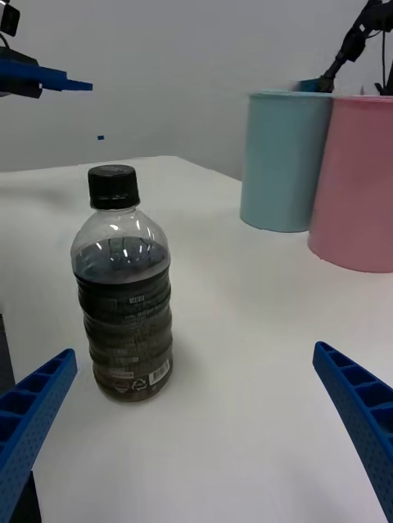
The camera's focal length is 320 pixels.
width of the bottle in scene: 2.5 in
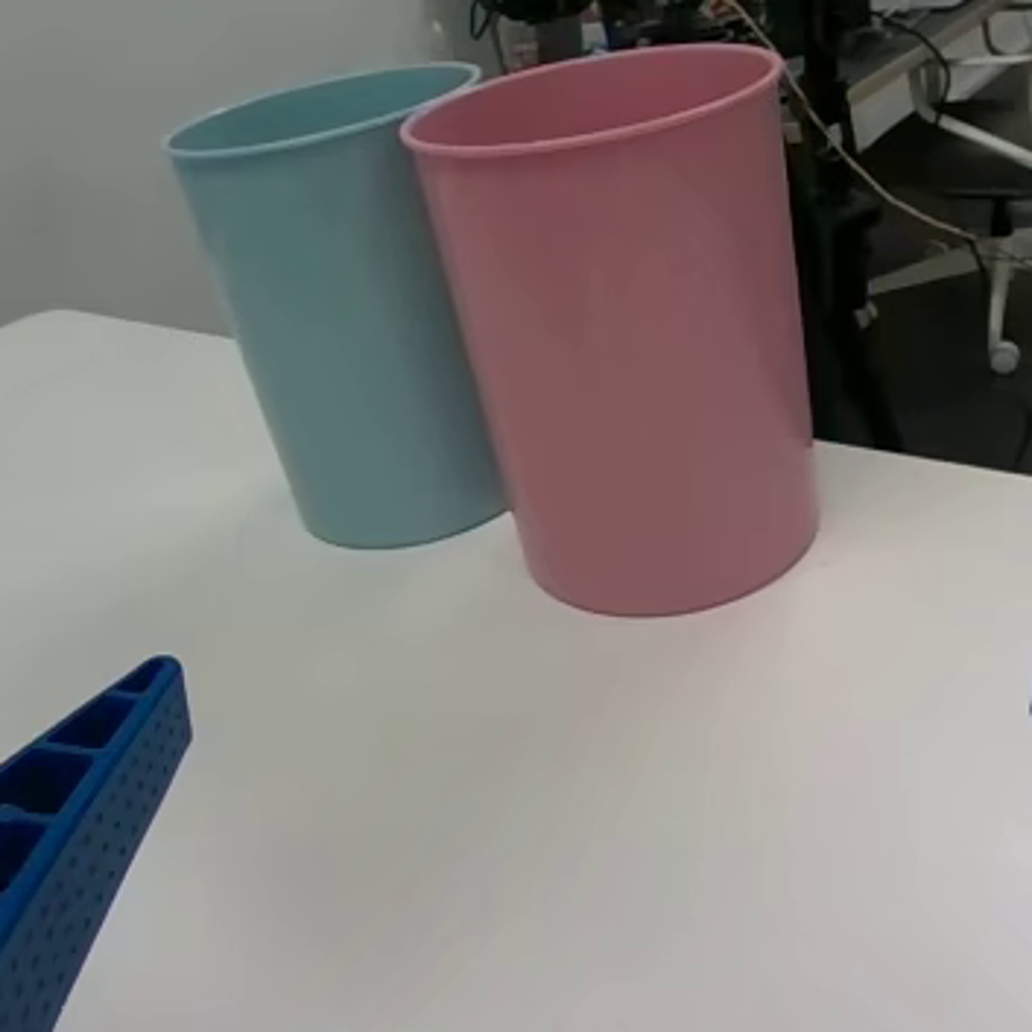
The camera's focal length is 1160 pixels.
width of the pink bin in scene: 5.6 in
